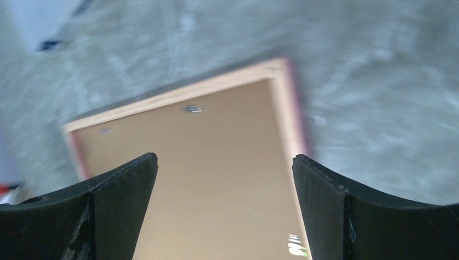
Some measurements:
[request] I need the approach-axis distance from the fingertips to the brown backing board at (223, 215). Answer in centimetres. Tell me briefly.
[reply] 3.3 cm ahead.
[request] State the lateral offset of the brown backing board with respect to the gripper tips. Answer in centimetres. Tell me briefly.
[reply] For the brown backing board: 0.8 cm left.
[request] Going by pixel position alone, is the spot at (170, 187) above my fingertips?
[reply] No.
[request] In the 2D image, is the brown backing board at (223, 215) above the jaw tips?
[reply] No.
